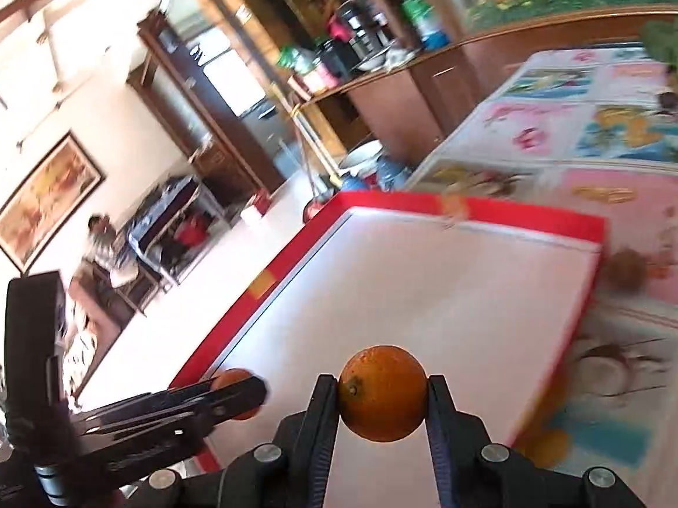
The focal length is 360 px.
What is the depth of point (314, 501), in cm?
6.9
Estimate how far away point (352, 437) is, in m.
0.182
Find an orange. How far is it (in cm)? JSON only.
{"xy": [383, 382], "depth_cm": 10.3}
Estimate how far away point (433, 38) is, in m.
1.115
